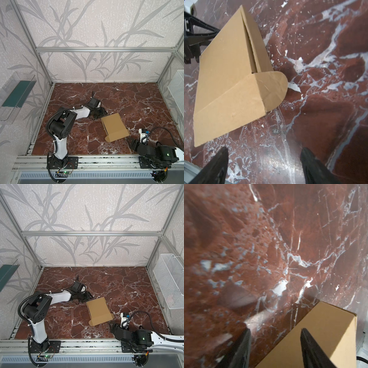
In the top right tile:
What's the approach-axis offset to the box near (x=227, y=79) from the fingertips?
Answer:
8.9 cm.
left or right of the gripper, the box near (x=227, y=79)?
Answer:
Left.
